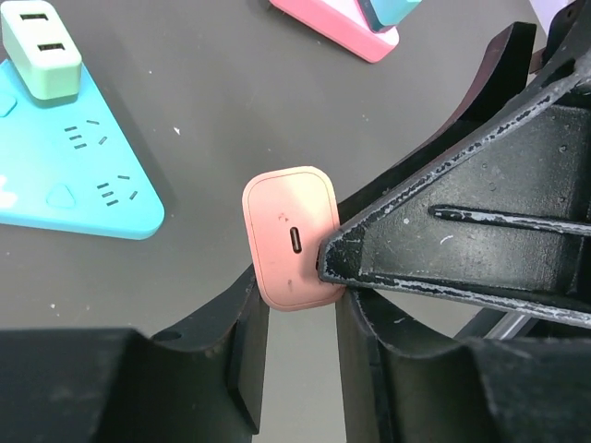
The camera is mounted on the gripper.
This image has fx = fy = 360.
Of the pair the spot at pixel column 320, row 284 and the spot at pixel column 209, row 390, the one farther out is the spot at pixel column 320, row 284.
The distance between the camera and the spot at pixel column 351, row 235 comes out to 10.1 cm.
Measured from the camera, the closer of the spot at pixel column 422, row 254 and the spot at pixel column 170, row 311 is the spot at pixel column 422, row 254.
The spot at pixel column 575, row 249 sits 9.8 cm from the camera.
The spot at pixel column 351, row 235 and the spot at pixel column 209, row 390 are 6.5 cm apart.
The straight-line distance between the spot at pixel column 575, row 249 and the spot at pixel column 170, row 311 is 25.3 cm.
In camera coordinates, the spot at pixel column 332, row 277 has a depth of 10.3 cm.
